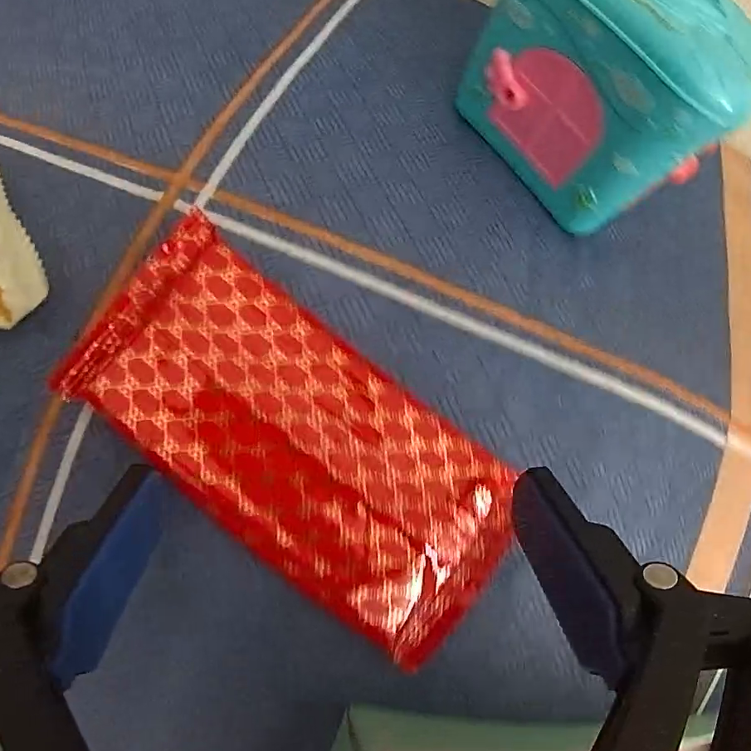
Q: Of the two ends of the x-interval covering the teal toy house and the red foil packet seen at (343, 481), which, left or right, is set by the teal toy house?
A: right
Q: Suppose the camera were aimed squarely at the teal toy house. Which way, left or right, should it pan to center the red foil packet seen at (343, 481)?
A: left
